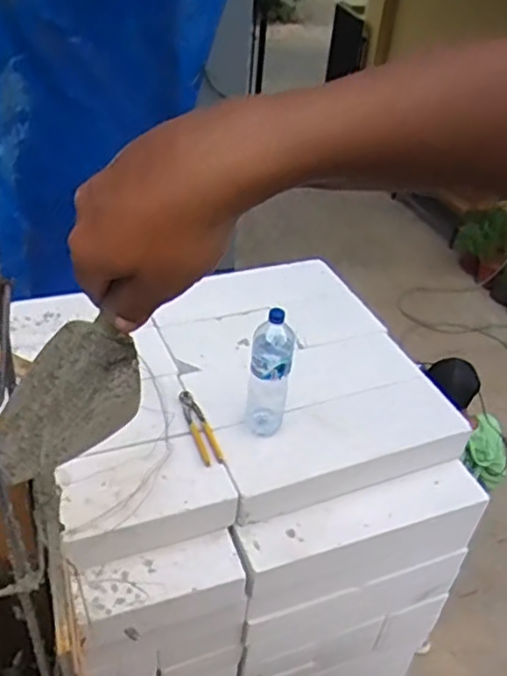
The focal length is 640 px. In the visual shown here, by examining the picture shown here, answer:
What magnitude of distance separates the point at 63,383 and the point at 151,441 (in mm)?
871

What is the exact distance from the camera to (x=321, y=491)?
1355 millimetres

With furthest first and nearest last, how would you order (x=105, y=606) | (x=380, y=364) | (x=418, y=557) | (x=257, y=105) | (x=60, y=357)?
1. (x=380, y=364)
2. (x=418, y=557)
3. (x=105, y=606)
4. (x=60, y=357)
5. (x=257, y=105)

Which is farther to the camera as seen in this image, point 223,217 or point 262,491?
point 262,491

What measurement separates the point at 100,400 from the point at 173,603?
0.833 meters

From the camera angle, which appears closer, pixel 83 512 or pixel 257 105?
pixel 257 105

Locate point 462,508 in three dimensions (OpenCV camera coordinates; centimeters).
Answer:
(47.9, 39.1, 144.3)

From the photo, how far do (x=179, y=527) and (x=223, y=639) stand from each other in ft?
0.992

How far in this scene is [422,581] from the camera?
5.105 feet

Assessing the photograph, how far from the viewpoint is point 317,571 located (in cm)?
136.7

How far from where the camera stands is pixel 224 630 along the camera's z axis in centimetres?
135.1

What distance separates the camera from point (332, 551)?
135.3 cm

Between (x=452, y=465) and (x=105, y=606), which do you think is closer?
(x=105, y=606)

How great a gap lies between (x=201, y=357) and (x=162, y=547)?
1.635 feet

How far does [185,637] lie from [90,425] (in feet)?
3.209

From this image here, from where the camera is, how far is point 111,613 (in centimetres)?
115.5

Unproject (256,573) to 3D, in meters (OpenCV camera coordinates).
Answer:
(0.005, 0.470, 1.259)

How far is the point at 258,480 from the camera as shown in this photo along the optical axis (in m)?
1.312

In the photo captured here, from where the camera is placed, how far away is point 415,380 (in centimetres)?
156.4

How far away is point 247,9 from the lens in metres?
2.652

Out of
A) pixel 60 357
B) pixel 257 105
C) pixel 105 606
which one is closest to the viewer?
pixel 257 105

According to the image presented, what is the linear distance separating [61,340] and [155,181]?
21.8cm

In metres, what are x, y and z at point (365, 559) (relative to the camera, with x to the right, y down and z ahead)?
(0.252, 0.498, 1.414)
